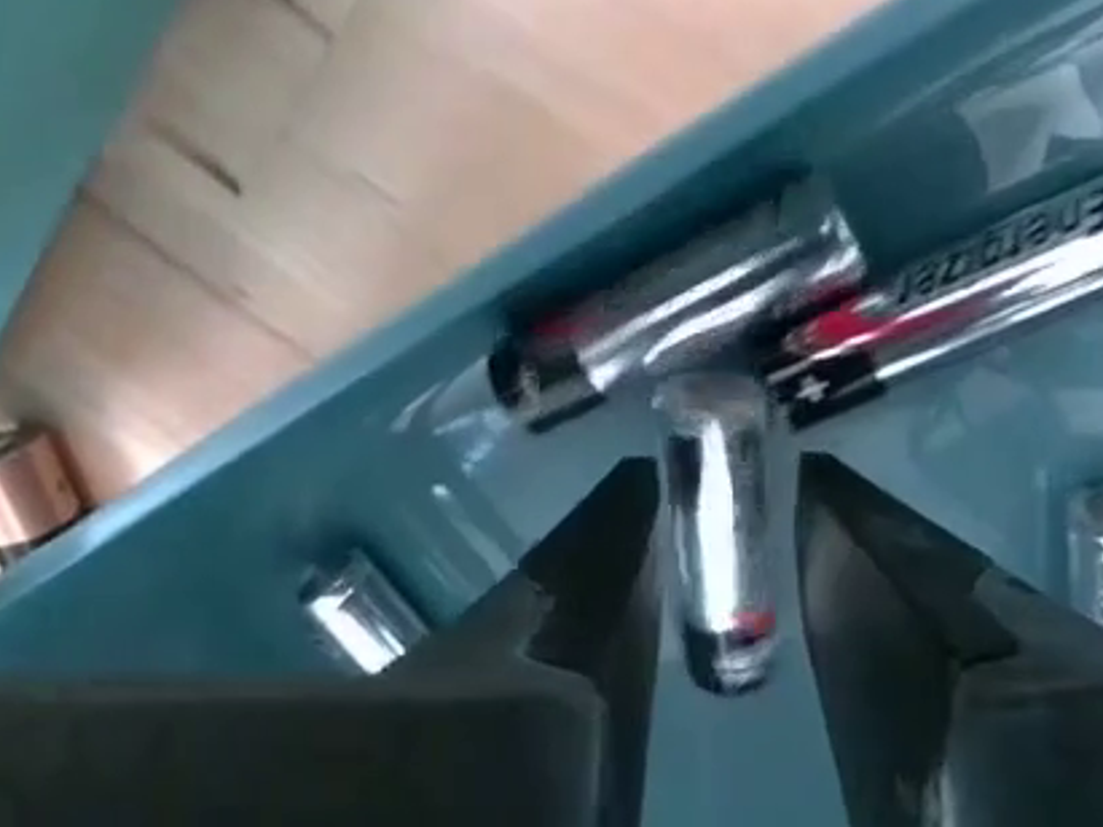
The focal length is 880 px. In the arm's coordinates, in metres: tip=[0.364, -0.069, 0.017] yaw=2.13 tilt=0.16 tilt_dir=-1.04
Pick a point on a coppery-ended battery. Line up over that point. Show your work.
Coppery-ended battery: pixel (14, 479)
Where the gripper would land: (718, 502)
Offset right in the image ~ -0.114 m
Offset up in the image ~ -0.013 m (as if seen from straight overhead; perspective puts the point's pixel above the landing spot)
Image right, in the arm's axes = (cos(yaw), sin(yaw)) = (cos(2.13), sin(2.13)) = (-0.531, 0.848)
Image up, in the arm's axes = (-sin(yaw), cos(yaw)) = (-0.848, -0.531)
Move = offset right * image right + offset up * image up = -0.114 * (-0.531, 0.848) + (-0.013) * (-0.848, -0.531) = (0.072, -0.090) m
New position = tip + move = (0.364, -0.069) + (0.072, -0.090) = (0.436, -0.159) m
Distance to move = sqrt(0.072**2 + (-0.090)**2) = 0.115 m
Lined up before moving (within 0.02 m)? 0.115 >= 0.02, so no
